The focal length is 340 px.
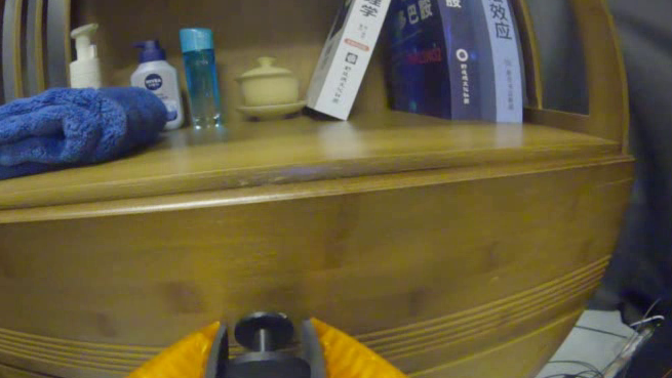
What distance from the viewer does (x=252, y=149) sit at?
18.4 centimetres

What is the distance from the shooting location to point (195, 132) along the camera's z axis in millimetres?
317

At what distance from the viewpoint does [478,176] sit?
0.148 meters

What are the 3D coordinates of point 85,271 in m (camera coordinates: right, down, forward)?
(-0.110, 0.043, 0.115)

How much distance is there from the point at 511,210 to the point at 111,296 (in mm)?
202

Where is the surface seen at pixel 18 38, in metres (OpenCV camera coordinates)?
(-0.349, -0.215, 0.215)

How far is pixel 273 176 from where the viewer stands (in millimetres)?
136

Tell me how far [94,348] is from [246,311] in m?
0.093

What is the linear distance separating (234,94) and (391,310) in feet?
1.347

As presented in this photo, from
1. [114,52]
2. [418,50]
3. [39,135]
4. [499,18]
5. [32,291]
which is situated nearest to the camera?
[32,291]

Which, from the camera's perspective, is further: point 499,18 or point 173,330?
point 499,18

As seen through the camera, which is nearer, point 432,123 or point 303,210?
point 303,210

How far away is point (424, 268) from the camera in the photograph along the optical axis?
0.153 metres

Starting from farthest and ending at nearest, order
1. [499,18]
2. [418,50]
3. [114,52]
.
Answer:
[114,52] > [418,50] > [499,18]

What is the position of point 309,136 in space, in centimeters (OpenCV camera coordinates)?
(-1.7, -3.9, 21.7)

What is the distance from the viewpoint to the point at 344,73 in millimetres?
303

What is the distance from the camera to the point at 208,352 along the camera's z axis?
0.342ft

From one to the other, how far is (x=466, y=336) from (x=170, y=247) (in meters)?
0.174

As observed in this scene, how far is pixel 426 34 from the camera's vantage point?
0.309 m

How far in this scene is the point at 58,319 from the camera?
4.59 inches

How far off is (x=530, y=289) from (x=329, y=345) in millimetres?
141

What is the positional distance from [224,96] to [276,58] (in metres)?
0.100
